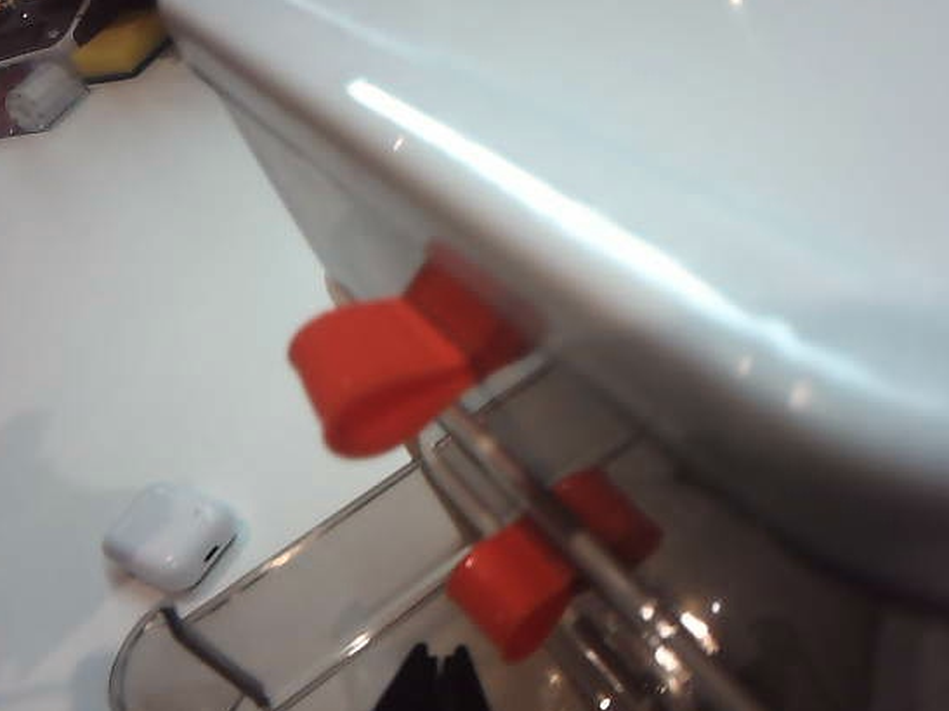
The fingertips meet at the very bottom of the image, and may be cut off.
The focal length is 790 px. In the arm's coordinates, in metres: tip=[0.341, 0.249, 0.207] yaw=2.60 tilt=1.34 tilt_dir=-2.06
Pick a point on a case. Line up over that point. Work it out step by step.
Case: at (172, 536)
Going straight down, the gripper lands: below the picture
Error right in the picture ≈ -0.187 m
Error up in the picture ≈ 0.152 m
Picture right, in the arm's axes = (cos(yaw), sin(yaw)) = (cos(2.60), sin(2.60)) = (-0.857, 0.516)
Picture up, in the arm's axes = (-sin(yaw), cos(yaw)) = (-0.516, -0.857)
Move = error right × picture right + error up × picture up = -0.187 × (-0.857, 0.516) + 0.152 × (-0.516, -0.857) = (0.082, -0.227) m
Target = tip + move = (0.341, 0.249) + (0.082, -0.227) = (0.423, 0.022) m
Length of the move = √(0.082² + (-0.227)²) = 0.241 m
Lined up before the move (within 0.02 m)? 0.241 ≥ 0.02, so no
